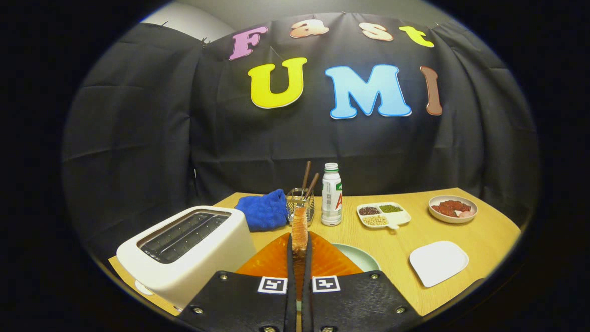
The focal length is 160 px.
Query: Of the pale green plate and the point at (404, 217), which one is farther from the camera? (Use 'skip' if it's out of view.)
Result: point at (404, 217)
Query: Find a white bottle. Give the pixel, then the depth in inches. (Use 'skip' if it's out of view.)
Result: (331, 194), 17.2 inches
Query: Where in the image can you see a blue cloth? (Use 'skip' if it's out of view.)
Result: (264, 210)
